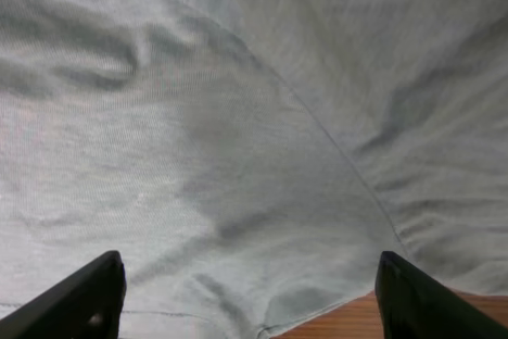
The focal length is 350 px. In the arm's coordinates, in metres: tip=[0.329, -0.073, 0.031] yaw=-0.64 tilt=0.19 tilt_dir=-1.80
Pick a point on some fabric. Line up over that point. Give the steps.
Fabric: pixel (251, 115)
Where the gripper would land: (242, 167)
Gap right in the image ≈ 0.003 m
Gap up in the image ≈ 0.022 m
Image right, in the arm's axes = (cos(yaw), sin(yaw)) = (cos(-0.64), sin(-0.64)) = (0.802, -0.597)
Image up, in the arm's axes = (-sin(yaw), cos(yaw)) = (0.597, 0.802)
Move = gap right × image right + gap up × image up = 0.003 × (0.802, -0.597) + 0.022 × (0.597, 0.802) = (0.016, 0.016) m
Target = tip + move = (0.329, -0.073) + (0.016, 0.016) = (0.345, -0.057) m
Length of the move = √(0.016² + 0.016²) = 0.023 m
Lined up already (within 0.02 m)? 0.023 ≥ 0.02, so no
